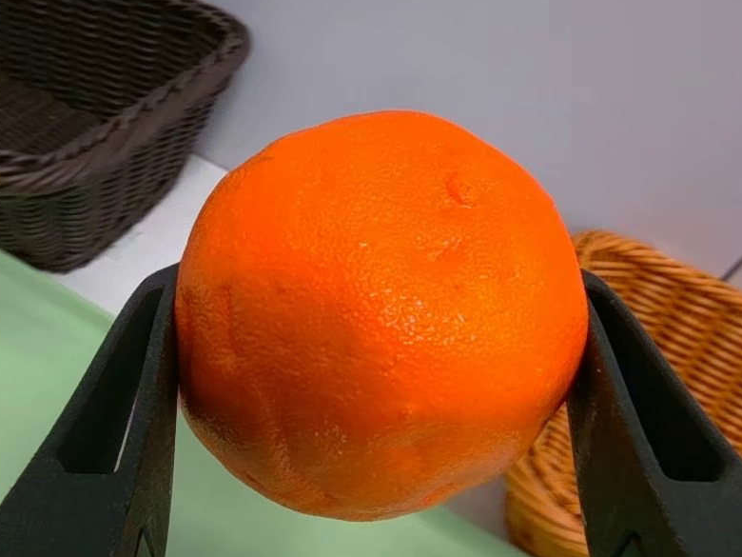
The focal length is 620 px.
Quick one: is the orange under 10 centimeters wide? yep
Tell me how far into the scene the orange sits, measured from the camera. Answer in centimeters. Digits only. 8.0
